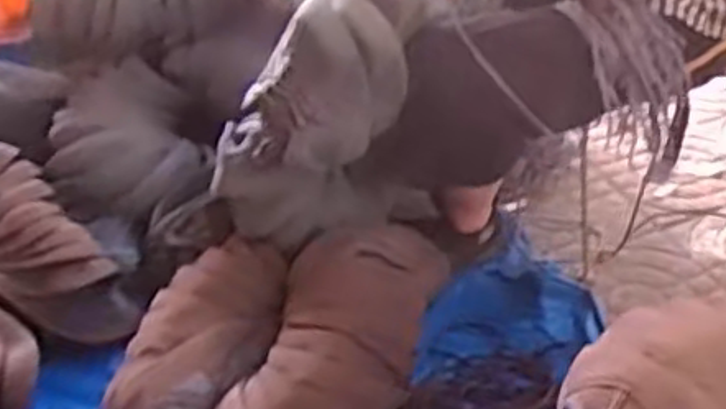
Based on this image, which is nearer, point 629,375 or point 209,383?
point 629,375

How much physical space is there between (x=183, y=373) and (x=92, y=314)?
1.451 feet

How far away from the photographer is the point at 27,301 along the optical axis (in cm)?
151.7

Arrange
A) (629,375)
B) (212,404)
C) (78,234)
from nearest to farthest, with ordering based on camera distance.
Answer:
(629,375)
(212,404)
(78,234)

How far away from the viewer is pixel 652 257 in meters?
1.41

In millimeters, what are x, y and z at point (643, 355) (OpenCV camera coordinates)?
(217, 117, 695)

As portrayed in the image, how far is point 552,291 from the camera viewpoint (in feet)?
4.19

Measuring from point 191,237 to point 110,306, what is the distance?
17.9 cm

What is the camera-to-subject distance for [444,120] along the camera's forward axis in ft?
3.82

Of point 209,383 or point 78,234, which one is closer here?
point 209,383

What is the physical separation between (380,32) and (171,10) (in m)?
0.67

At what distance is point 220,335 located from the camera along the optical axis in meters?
1.25

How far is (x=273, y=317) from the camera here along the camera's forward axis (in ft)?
4.18

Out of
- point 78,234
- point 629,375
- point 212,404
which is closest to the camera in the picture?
point 629,375

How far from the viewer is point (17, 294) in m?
1.50

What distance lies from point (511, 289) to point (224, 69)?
646 millimetres

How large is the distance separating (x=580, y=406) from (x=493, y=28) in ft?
1.73

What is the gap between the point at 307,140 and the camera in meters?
1.18

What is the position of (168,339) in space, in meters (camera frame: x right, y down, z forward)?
(-0.246, 0.176, 1.270)

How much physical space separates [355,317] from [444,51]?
0.33 meters

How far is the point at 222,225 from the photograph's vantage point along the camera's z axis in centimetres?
152.3

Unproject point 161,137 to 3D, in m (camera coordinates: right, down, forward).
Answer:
(-0.331, -0.114, 1.655)

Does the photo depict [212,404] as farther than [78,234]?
No
